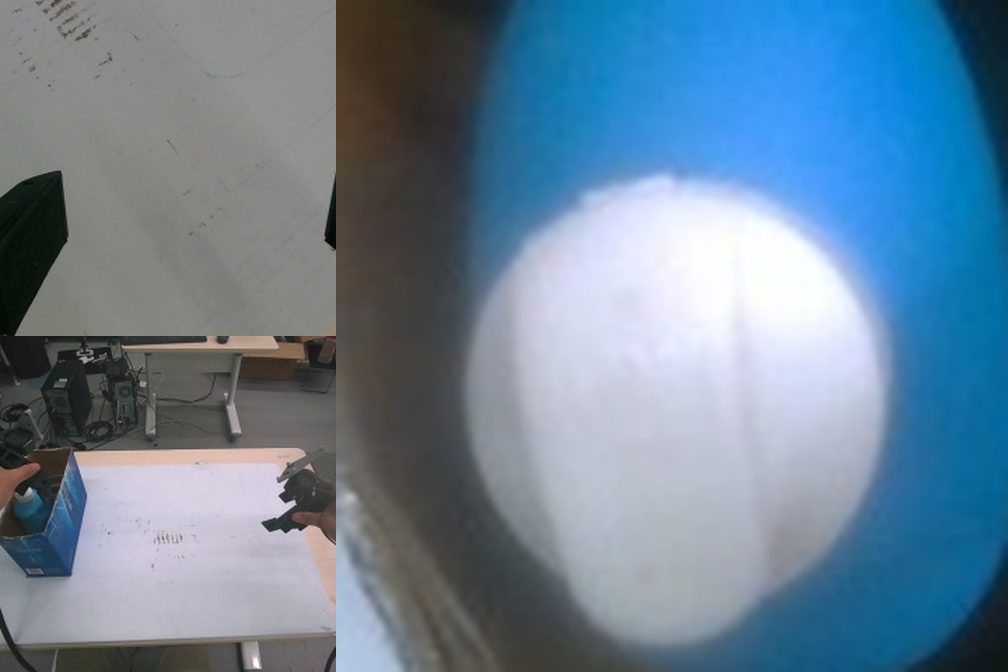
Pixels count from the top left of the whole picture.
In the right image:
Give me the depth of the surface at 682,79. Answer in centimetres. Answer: 13.2
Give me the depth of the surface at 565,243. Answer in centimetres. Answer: 11.2
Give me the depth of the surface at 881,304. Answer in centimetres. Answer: 12.2
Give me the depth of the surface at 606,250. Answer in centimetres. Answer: 10.9
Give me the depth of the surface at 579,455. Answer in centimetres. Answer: 10.9
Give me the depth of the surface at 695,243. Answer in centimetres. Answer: 10.8
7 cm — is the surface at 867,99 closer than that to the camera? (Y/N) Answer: N
